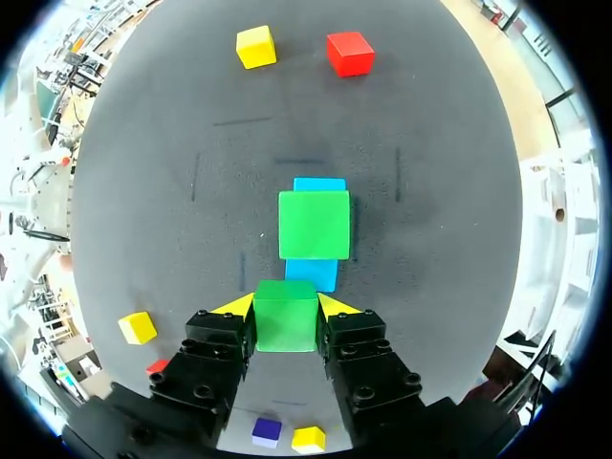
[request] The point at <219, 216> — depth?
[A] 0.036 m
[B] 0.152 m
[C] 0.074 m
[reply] B
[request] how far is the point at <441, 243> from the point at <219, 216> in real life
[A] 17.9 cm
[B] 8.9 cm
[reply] A
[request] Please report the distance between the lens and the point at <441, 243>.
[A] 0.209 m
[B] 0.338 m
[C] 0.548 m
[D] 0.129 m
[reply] D
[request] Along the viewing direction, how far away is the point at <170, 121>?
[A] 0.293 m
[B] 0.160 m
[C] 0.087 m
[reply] B
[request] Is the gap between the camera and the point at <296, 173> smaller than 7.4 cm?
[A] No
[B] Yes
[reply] A
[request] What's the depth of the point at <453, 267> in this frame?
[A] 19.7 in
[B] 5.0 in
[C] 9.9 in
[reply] B
